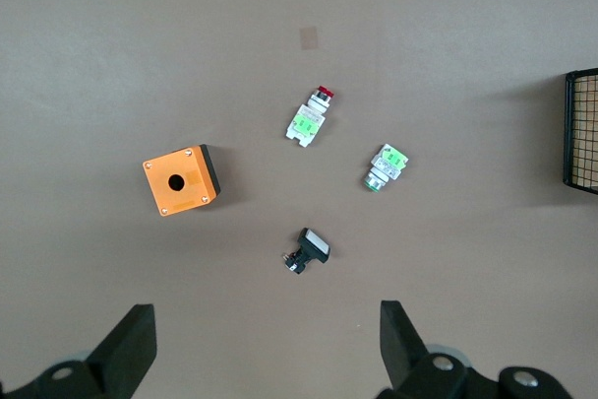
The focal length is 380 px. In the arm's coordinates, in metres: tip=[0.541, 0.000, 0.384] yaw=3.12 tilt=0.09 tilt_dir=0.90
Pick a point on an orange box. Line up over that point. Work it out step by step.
Orange box: at (183, 179)
Going straight down, the gripper lands at: (302, 166)
Error right in the image ≈ -0.153 m
Error up in the image ≈ -0.006 m
Image right, in the arm's axes = (cos(yaw), sin(yaw)) = (cos(3.12), sin(3.12)) = (-1.000, 0.022)
Image up, in the arm's axes = (-sin(yaw), cos(yaw)) = (-0.022, -1.000)
Move = error right * image right + error up * image up = -0.153 * (-1.000, 0.022) + (-0.006) * (-0.022, -1.000) = (0.153, 0.003) m
New position = tip + move = (0.541, 0.000) + (0.153, 0.003) = (0.694, 0.003) m
Distance to move = sqrt(0.153^2 + 0.003^2) = 0.153 m
Lined up before the move (within 0.02 m)? 0.153 >= 0.02, so no
